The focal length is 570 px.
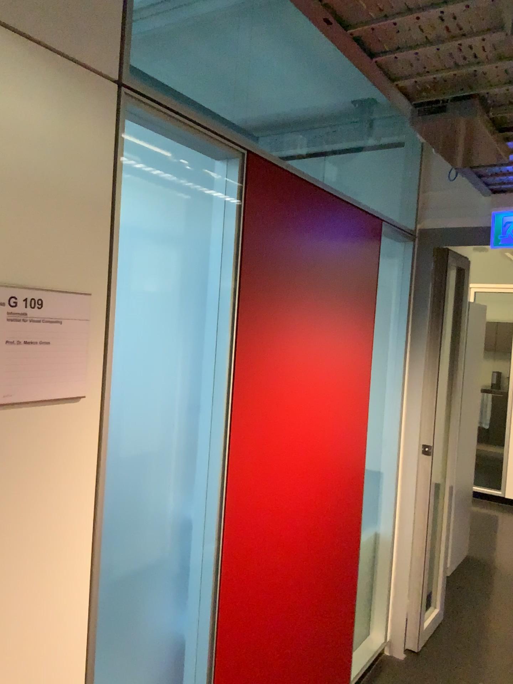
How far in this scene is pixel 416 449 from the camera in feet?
9.59

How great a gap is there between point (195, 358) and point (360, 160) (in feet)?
6.06

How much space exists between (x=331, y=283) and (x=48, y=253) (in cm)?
123

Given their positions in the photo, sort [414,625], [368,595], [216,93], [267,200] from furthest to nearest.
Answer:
[216,93] → [414,625] → [368,595] → [267,200]

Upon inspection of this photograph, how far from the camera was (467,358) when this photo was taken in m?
3.95

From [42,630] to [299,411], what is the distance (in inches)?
41.7

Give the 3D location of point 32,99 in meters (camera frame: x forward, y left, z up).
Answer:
(1.02, 0.40, 0.42)

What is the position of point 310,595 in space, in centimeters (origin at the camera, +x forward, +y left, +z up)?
(213, -20, -98)

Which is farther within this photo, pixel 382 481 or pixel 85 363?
pixel 382 481

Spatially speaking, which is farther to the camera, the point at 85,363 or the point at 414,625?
the point at 414,625

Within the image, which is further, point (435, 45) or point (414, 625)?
point (414, 625)

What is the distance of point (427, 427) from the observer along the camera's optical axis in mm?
2961

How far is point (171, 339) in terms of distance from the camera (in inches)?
61.0

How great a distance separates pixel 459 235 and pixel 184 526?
6.43 feet

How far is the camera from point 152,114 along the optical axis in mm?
1286

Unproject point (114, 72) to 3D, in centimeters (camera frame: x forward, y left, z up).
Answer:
(117, 29, 54)

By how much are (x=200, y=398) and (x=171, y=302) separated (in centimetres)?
29

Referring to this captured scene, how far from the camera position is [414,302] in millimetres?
2865

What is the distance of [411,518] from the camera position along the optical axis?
293 cm

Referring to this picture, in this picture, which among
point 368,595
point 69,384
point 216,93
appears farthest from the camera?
point 216,93

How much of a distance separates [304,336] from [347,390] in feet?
1.50

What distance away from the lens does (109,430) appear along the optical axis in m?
1.35

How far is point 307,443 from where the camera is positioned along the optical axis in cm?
202
